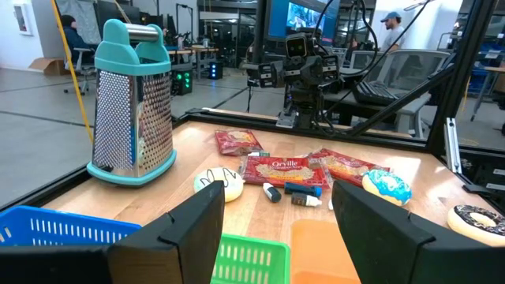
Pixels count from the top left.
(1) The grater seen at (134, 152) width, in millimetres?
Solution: 114 millimetres or so.
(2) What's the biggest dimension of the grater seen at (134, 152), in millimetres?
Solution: around 253 millimetres
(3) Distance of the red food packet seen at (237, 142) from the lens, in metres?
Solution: It's roughly 0.647 metres from the lens.
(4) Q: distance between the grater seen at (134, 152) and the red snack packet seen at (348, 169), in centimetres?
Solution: My estimate is 41.2 centimetres.
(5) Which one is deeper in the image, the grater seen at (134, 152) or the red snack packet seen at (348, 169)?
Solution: The farther one is the red snack packet.
